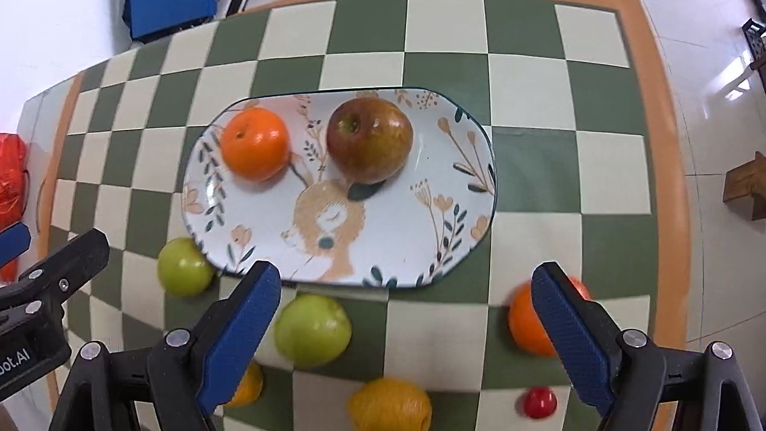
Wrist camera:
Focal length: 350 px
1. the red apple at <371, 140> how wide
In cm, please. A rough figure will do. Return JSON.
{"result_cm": 6}
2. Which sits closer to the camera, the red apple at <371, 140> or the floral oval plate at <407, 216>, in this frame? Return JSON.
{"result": "red apple"}
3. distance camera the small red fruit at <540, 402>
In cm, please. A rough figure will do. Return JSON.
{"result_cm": 21}
